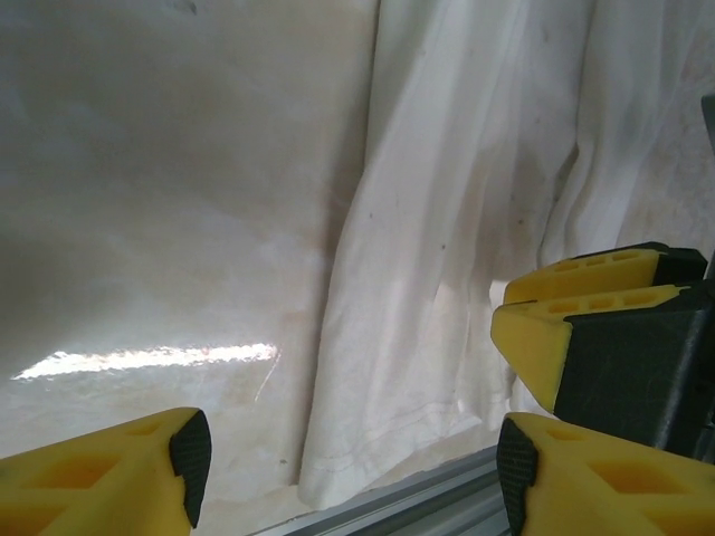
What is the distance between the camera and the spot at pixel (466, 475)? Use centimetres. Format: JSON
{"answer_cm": 27}
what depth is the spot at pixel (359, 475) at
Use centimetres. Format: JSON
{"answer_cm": 20}
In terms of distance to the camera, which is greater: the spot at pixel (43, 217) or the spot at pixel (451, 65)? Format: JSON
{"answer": "spot at pixel (451, 65)"}
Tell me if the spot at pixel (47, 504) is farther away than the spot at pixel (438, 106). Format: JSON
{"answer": false}
